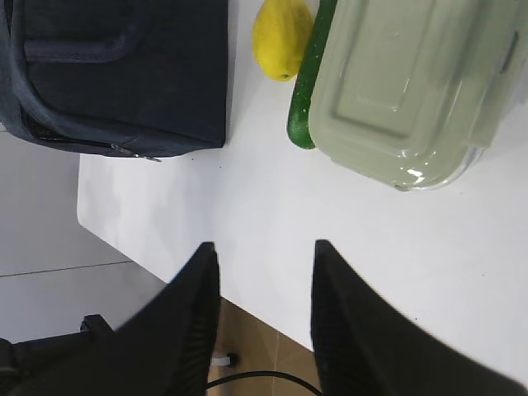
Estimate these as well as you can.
- vertical aim offset for the lunch box at (403, 83), gripper frame (centimetres): up: 3.5
- the lunch box at (403, 83) lateral offset from jaws (centimetres): right: 7.2
- the lunch box at (403, 83) observed depth (centimetres): 20.1
